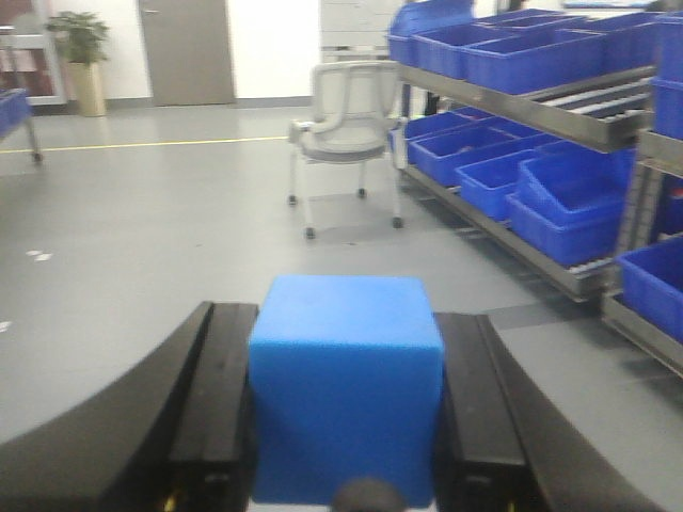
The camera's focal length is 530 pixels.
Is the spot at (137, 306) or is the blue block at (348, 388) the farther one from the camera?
the spot at (137, 306)
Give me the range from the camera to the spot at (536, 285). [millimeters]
about 2149 mm
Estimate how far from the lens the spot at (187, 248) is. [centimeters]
about 250.3 cm
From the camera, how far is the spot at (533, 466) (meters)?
about 0.072 m
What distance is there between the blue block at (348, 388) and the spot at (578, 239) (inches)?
about 75.6 in
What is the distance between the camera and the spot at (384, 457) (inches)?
about 3.8 in
